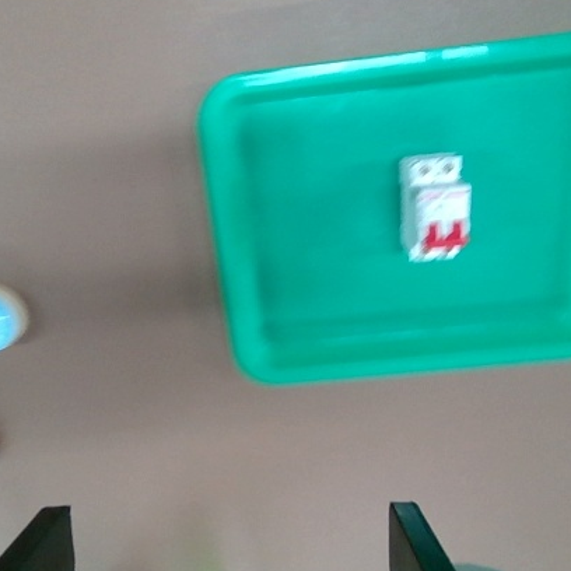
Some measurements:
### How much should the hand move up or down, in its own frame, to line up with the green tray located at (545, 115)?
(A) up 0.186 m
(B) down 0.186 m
A

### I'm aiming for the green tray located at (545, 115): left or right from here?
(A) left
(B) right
B

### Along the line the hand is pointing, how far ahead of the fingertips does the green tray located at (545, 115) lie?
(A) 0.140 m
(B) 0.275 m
B

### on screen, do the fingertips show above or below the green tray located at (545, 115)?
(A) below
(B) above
A

